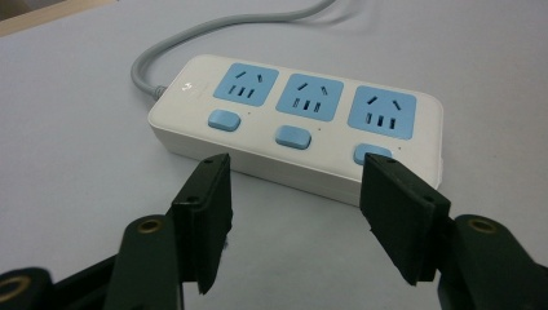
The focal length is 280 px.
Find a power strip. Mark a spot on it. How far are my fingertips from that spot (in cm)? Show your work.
Where the fingertips would meet: at (298, 173), depth ≈ 11.4 cm
Power strip: at (297, 122), depth ≈ 15.9 cm
Forward = object depth - fingertip depth = 15.9 - 11.4 = 4.5 cm
Right of the fingertips ≈ 0.4 cm
Down from the fingertips ≈ -2.6 cm
Straight-line distance = sqrt(forward^2 + right^2 + down^2) = sqrt(4.5^2 + 0.4^2 + (-2.6)^2) = 5.2 cm
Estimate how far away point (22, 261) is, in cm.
15.6
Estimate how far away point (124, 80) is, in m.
0.237
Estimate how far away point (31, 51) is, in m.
0.272
